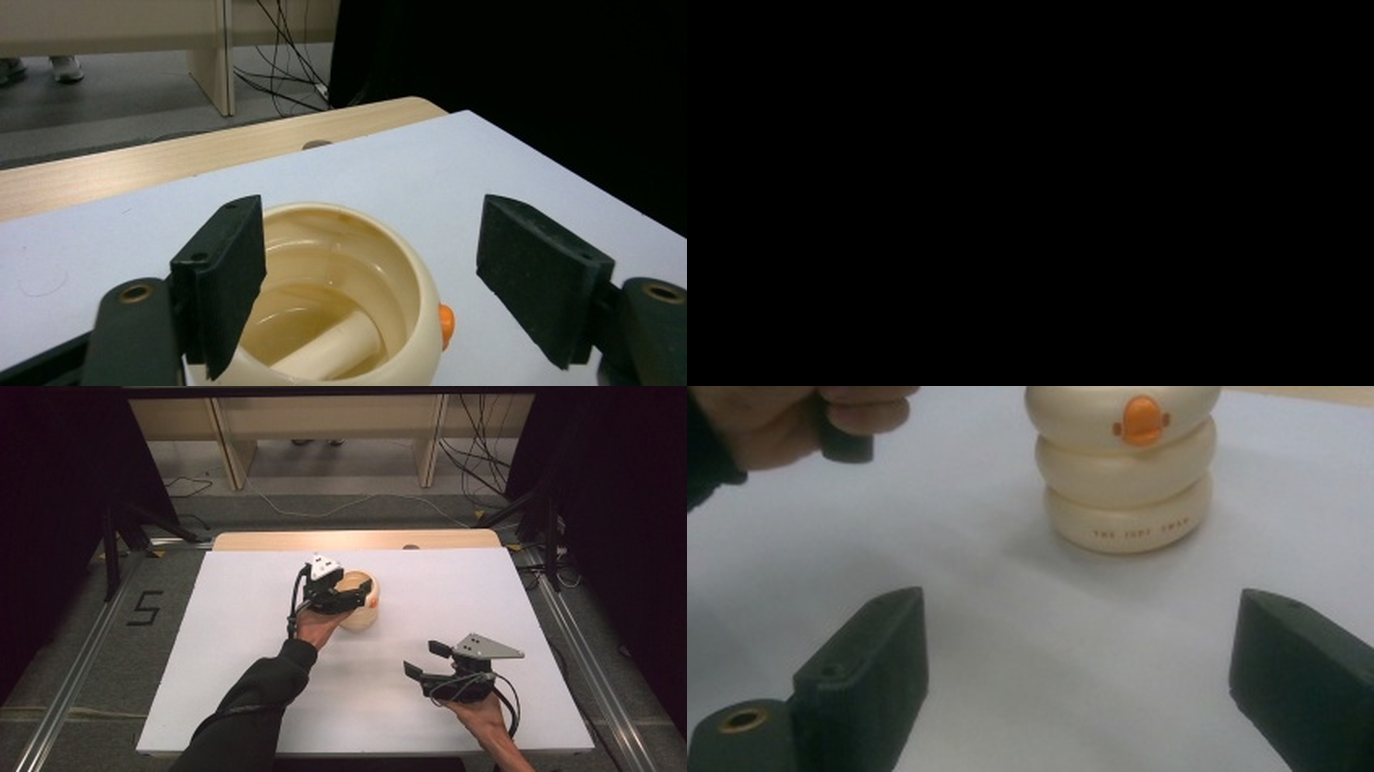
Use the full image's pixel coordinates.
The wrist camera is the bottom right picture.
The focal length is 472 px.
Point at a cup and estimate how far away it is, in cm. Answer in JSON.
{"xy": [1126, 445], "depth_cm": 22.7}
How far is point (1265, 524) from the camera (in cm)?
28.4
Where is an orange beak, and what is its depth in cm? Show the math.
Position in the image: (1139, 419)
Edge pixels: (1132, 442), (1153, 400)
Size in the image = √((1153 - 1132)² + (442 - 400)²) = 47 px
Real size ≈ 2.1 cm
Depth = focal length · real size / size in the image = 472 · 2.1 / 47 = 21.1 cm
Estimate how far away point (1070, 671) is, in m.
0.23
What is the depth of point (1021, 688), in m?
0.23
